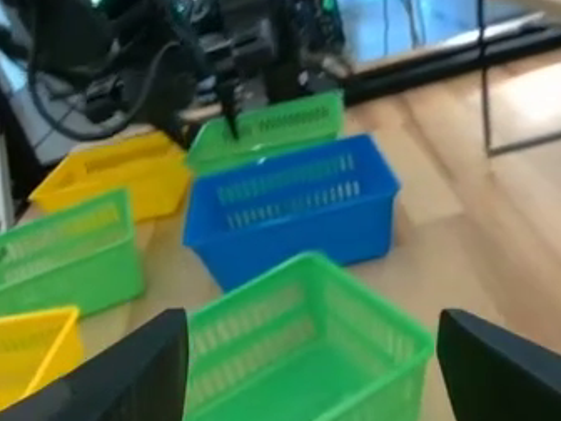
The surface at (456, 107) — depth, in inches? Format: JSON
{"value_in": 23.7}
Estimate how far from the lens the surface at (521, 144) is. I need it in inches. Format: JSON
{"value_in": 19.4}
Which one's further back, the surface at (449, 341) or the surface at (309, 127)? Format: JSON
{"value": "surface at (309, 127)"}
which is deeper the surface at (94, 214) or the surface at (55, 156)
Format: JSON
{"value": "surface at (55, 156)"}
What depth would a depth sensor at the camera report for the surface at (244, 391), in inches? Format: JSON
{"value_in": 12.3}
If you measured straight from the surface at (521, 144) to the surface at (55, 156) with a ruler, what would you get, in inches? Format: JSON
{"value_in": 21.2}
